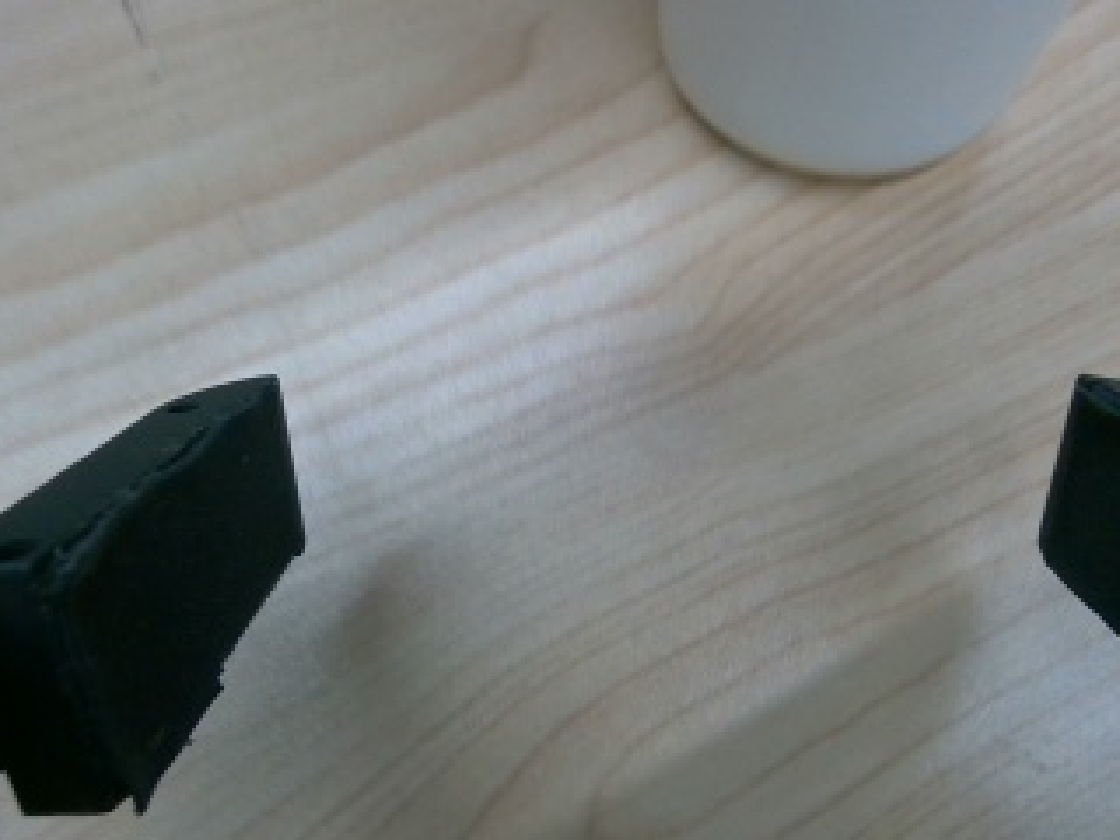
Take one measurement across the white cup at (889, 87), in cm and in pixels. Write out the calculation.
Real size ≈ 5.9 cm
Endpoints: (677, 87), (1016, 87)
Size in pixels = 1016 - 677 = 339 px
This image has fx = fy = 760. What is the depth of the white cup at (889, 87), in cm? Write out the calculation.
Depth = focal length · real size / size in pixels = 760 · 5.9 / 339 = 13.2 cm
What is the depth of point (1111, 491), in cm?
7.7
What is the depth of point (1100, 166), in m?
0.136
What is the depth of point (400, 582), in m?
0.105
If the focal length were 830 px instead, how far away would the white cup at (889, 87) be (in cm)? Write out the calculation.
Depth = focal length · real size / size in pixels = 830 · 5.9 / 339 = 14.4 cm
